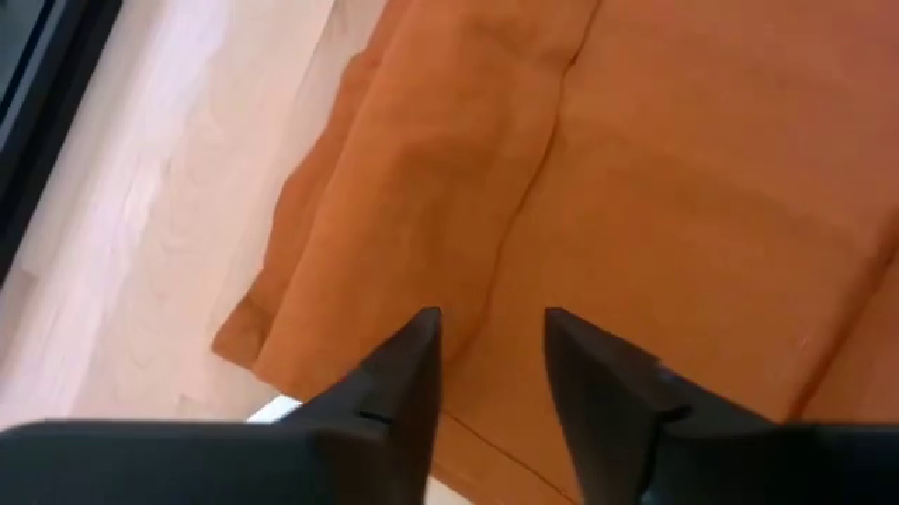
I'm trying to aim at the cloth at (615, 159) — tell me the sideways and up/down shift. I need it in cm. A rough figure will do.
right: 4 cm, then up: 4 cm
Find the distance between the cloth at (615, 159) and the camera. I need it in cm. A rough figure will do.
around 14 cm
